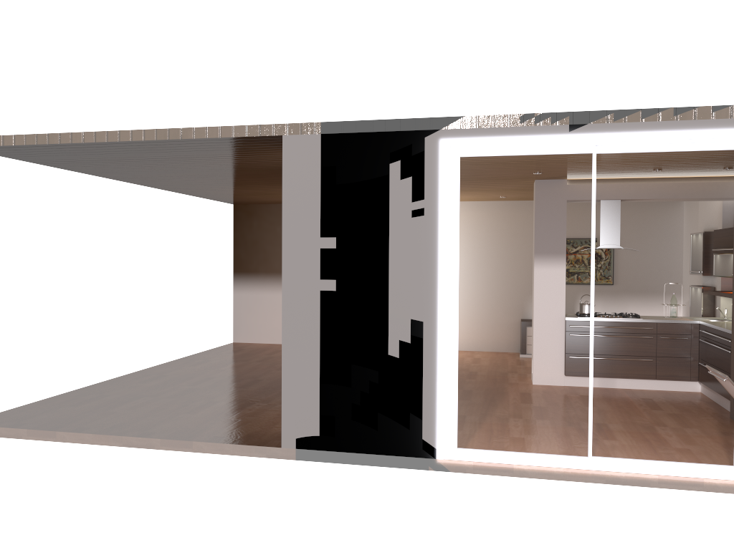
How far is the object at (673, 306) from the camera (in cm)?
830.4
